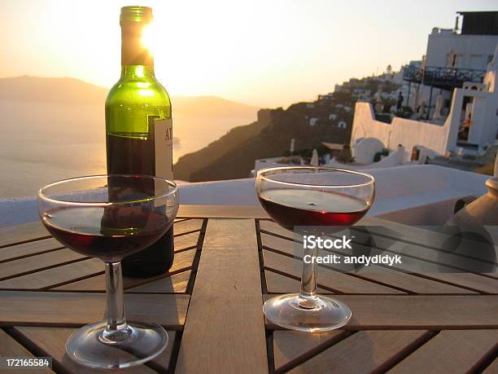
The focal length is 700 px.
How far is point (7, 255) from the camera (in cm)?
67.9
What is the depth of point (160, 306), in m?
0.582
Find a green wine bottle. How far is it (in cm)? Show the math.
Location: (140, 131)
Opposite edges: (130, 6), (150, 275)
Apparent size = sqrt((150 - 130)**2 + (275 - 6)**2) = 270 px
Actual size ~ 24.7 cm
Depth = focal length * actual size / apparent size = 700 * 24.7 / 270 = 64.0 cm
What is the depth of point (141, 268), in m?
0.642
